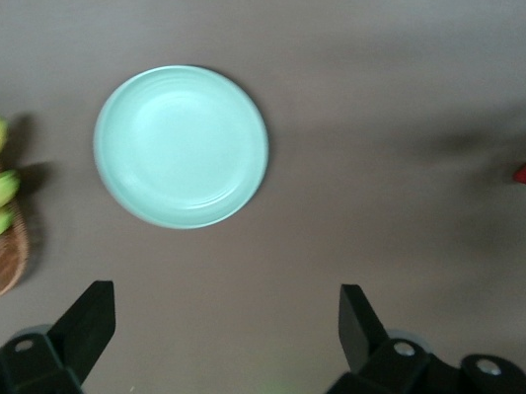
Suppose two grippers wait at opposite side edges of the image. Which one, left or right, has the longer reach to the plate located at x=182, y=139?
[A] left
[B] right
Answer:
[B] right
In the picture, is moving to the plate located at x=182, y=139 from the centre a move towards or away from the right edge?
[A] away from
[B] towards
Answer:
[A] away from
